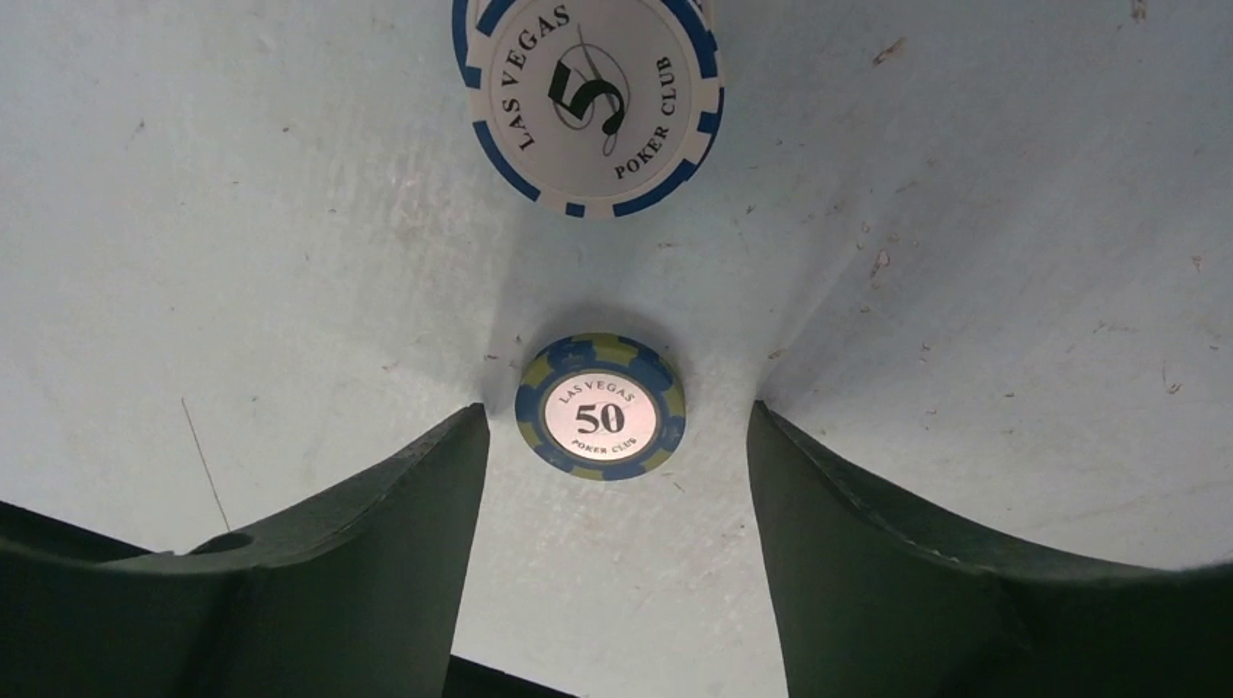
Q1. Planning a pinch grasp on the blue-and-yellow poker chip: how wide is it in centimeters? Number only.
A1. 3.9

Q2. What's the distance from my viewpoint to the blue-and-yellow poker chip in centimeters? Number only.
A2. 14.1

